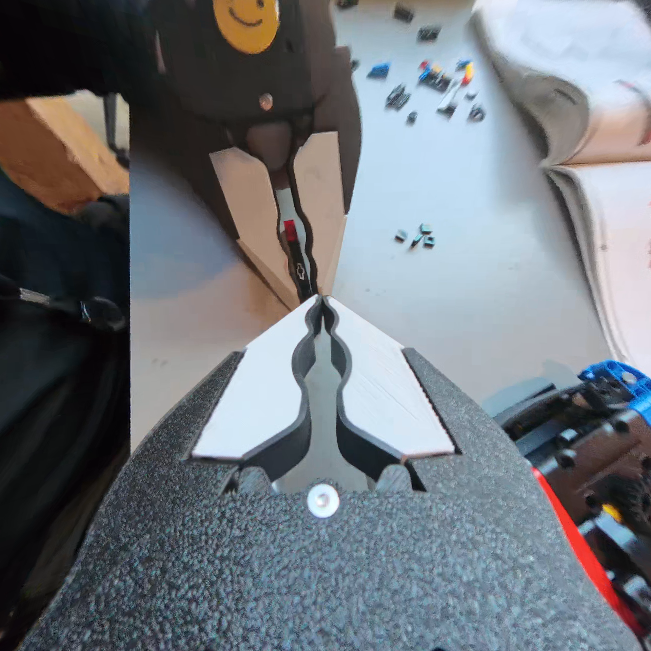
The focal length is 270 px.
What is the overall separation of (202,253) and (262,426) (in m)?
0.172

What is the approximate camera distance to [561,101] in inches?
8.59

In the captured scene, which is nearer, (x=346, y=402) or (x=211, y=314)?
(x=346, y=402)

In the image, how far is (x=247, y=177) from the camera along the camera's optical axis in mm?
138

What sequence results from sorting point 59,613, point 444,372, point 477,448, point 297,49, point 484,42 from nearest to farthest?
1. point 59,613
2. point 477,448
3. point 297,49
4. point 444,372
5. point 484,42

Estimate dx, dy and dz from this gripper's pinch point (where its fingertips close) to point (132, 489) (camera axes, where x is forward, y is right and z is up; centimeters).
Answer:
(-9.6, -4.0, -4.8)

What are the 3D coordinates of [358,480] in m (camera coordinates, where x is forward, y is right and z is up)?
(0.156, 0.019, -0.089)

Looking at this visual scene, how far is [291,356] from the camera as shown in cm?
9.3

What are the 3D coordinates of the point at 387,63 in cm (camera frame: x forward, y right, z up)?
(27.0, 6.1, 25.9)

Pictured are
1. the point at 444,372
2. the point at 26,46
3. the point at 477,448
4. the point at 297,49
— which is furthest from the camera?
the point at 26,46

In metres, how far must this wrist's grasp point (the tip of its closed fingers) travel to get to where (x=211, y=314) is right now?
0.085

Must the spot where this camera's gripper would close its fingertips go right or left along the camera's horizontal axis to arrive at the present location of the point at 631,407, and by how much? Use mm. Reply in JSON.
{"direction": "right", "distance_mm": 141}

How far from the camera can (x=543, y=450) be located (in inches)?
6.03

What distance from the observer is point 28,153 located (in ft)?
2.173

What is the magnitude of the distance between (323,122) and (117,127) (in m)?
1.530

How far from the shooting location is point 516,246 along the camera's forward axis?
214mm

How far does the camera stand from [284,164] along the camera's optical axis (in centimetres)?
16.9

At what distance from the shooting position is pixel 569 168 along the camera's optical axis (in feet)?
0.714

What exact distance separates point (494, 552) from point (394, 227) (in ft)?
0.686

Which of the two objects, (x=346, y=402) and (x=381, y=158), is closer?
(x=346, y=402)

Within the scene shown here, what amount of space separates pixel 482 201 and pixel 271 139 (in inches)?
7.06

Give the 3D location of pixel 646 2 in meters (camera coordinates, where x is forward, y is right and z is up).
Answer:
(0.340, 0.401, 0.403)

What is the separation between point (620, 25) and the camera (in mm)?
311

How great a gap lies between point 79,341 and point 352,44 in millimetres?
389

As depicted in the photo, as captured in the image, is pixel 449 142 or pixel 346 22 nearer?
pixel 449 142

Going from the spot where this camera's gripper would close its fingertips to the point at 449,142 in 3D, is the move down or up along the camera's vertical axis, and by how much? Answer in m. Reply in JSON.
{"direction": "up", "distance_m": 0.153}

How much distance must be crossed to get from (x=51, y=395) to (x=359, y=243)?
245mm
